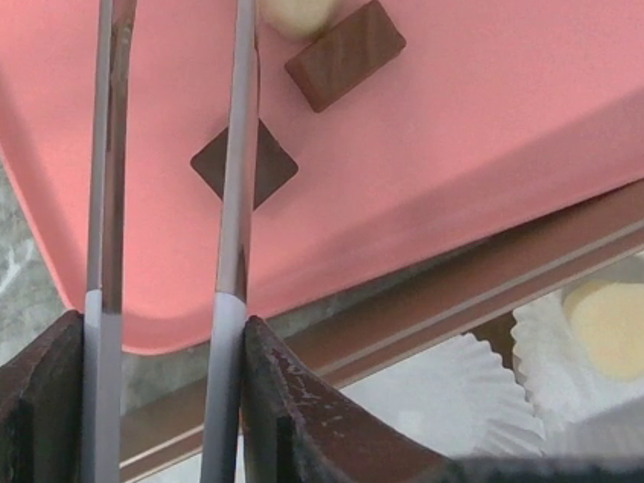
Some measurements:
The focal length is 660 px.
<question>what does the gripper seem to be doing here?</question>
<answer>it looks like it's moving sweets between the tray and the paper cups.</answer>
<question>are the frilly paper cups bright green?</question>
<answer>no, they're white.</answer>
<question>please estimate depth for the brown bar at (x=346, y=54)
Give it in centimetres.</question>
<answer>22.2 centimetres.</answer>
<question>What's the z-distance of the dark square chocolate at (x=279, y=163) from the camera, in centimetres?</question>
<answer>22.1 centimetres.</answer>
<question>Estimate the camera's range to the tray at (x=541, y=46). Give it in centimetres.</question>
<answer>24.1 centimetres.</answer>
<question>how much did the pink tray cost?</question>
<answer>i can't tell the price of the tray from a photo.</answer>
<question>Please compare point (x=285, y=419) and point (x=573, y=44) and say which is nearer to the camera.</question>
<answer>Point (x=285, y=419).</answer>
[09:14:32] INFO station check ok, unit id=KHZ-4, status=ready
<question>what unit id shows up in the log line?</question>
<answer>the unit id in the log is KHZ-4.</answer>
